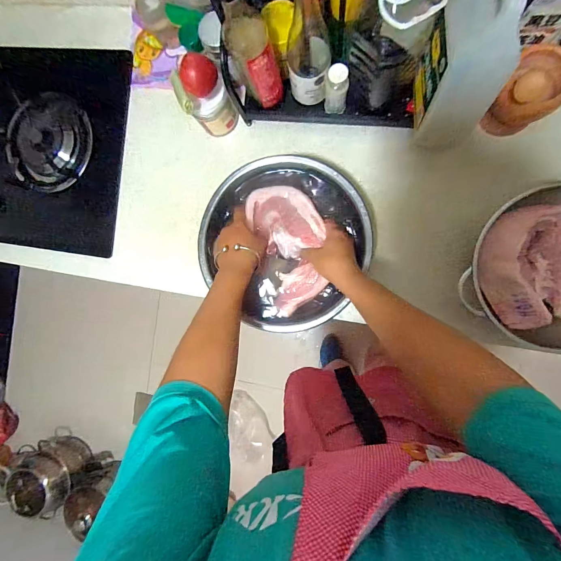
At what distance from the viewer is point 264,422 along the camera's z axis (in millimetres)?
1368

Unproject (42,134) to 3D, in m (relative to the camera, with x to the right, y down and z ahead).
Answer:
(-0.501, -0.307, 0.664)

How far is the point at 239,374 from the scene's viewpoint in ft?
4.637

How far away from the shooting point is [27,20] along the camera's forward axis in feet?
2.408

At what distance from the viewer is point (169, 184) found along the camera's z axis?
65.9 cm

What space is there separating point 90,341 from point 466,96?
226.4 centimetres

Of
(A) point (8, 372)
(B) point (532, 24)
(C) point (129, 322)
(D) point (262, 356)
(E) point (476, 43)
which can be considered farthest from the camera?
(C) point (129, 322)

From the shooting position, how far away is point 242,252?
498 millimetres

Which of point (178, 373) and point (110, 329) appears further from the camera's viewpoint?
point (110, 329)

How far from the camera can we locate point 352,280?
0.456m

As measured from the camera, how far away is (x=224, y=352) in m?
0.401

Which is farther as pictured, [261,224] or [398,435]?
[261,224]

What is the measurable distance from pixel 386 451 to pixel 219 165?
23.35 inches

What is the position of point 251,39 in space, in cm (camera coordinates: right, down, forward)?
(-4.1, -34.0, 44.4)

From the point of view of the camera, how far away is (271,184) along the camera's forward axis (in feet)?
1.850

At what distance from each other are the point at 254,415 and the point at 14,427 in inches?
51.14

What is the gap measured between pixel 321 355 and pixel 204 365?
1.054 meters

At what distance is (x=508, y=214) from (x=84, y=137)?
826 millimetres

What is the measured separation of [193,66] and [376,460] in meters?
0.586

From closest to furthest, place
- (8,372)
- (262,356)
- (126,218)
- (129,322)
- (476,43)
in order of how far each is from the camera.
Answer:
(476,43), (126,218), (262,356), (8,372), (129,322)

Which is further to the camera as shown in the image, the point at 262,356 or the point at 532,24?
the point at 262,356

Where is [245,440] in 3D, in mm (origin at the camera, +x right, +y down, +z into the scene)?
(-147, 678, 1338)

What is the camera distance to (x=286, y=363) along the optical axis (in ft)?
4.587
